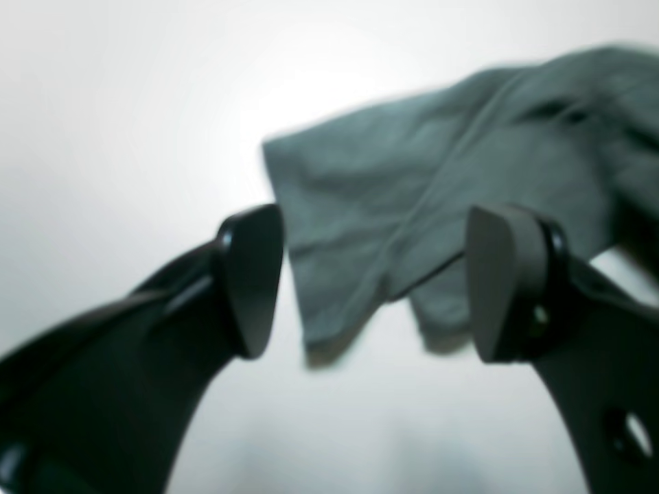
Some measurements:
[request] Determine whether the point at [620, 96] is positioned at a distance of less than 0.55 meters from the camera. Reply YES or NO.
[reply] YES
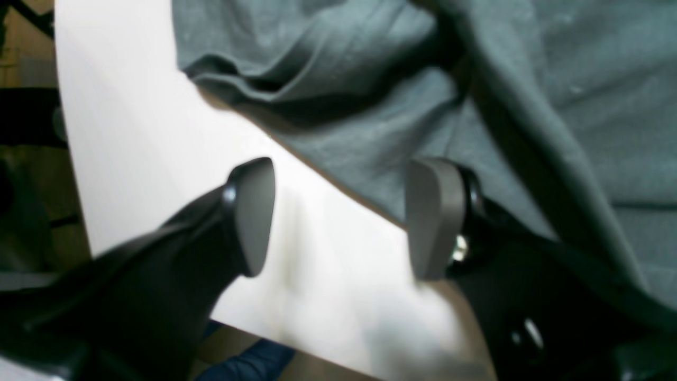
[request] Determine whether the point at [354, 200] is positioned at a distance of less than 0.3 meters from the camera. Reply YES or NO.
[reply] YES
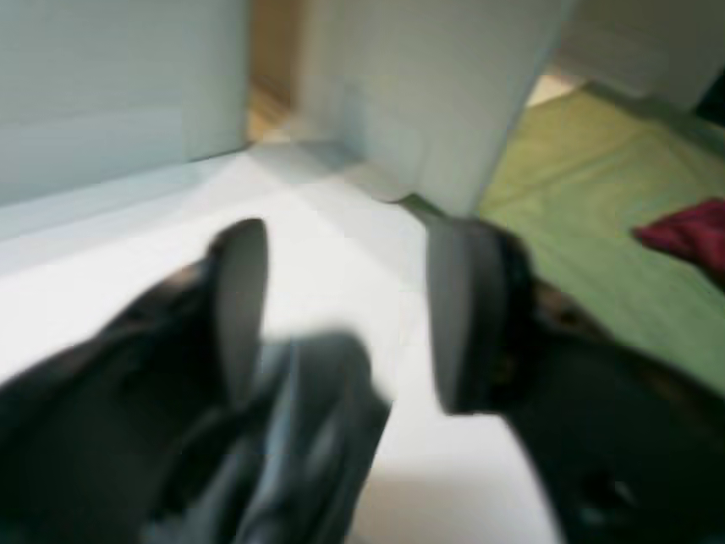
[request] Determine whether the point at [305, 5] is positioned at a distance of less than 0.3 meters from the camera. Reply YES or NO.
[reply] NO
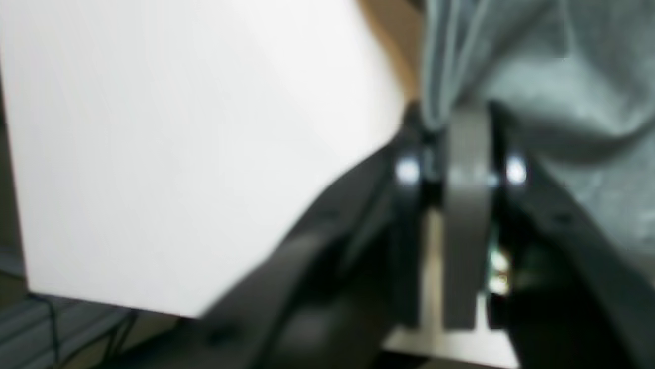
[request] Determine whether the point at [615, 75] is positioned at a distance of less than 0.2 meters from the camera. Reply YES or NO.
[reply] YES
